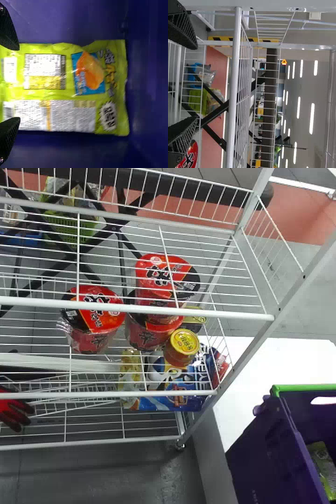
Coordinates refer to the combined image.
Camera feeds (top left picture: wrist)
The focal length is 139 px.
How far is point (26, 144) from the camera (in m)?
0.227
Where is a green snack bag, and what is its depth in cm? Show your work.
Position in the image: (62, 91)
Edges: (58, 43), (59, 131)
Size in pixels = √((59 − 58)² + (131 − 43)²) = 88 px
Physical size ≈ 14.6 cm
Distance from the camera = focal length × physical size ÷ size in pixels = 139 × 14.6 ÷ 88 = 23.1 cm
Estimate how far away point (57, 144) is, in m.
0.230
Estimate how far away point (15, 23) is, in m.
0.261
